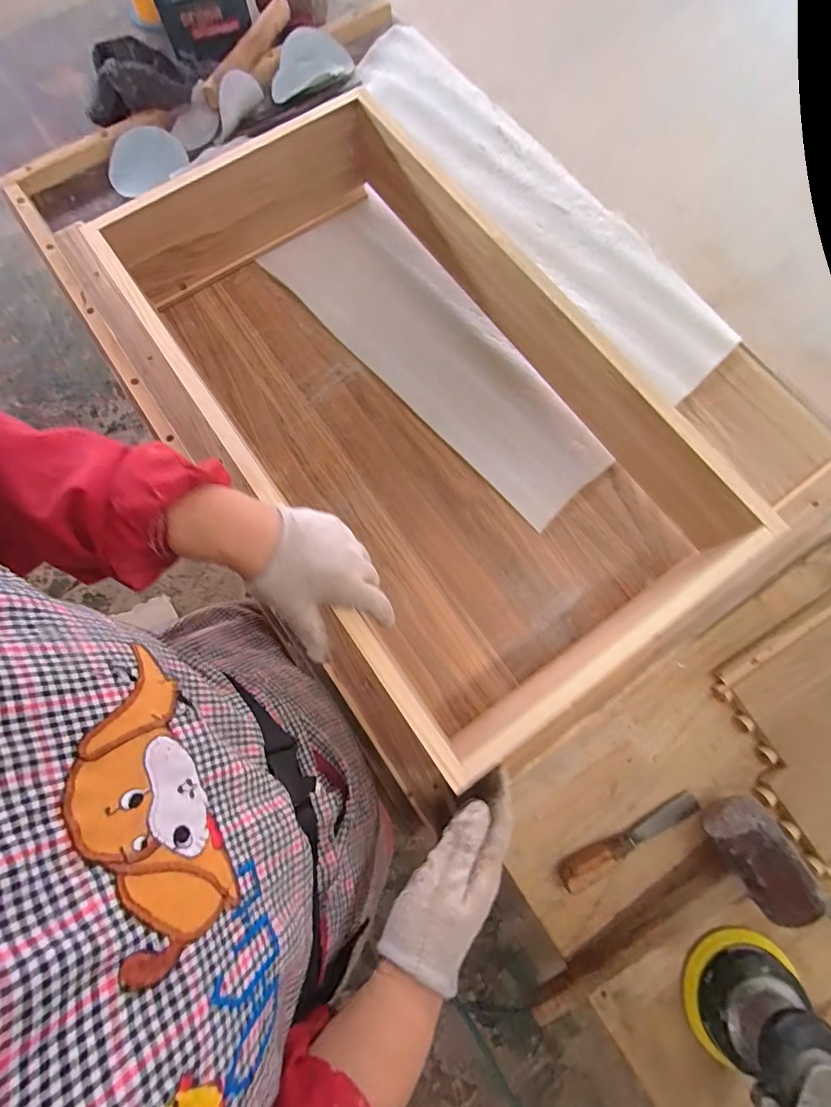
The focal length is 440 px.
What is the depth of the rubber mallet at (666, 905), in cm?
42.5
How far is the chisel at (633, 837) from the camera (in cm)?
46.6
